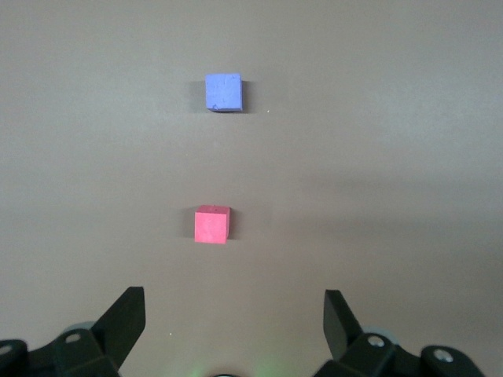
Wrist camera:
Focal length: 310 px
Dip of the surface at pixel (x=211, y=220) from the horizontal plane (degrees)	2 deg
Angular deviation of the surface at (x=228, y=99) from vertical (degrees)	86 deg
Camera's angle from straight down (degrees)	10 deg
